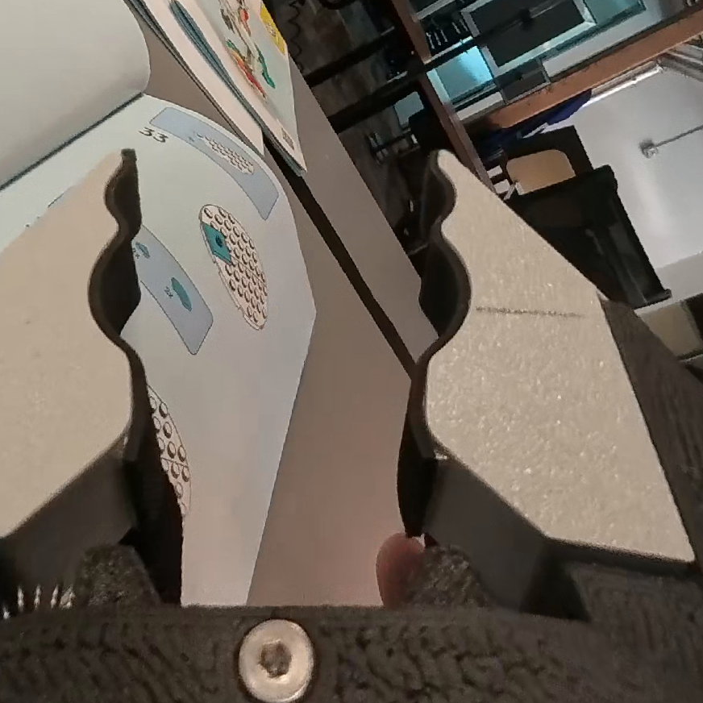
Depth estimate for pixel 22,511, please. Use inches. 2.6 inches.
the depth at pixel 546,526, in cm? 7.1 centimeters.
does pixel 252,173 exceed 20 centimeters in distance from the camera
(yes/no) Yes.
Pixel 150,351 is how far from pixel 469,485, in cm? 9.7 centimeters.
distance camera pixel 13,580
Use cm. 6.6 centimeters.
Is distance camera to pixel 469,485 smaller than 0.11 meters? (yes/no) Yes.
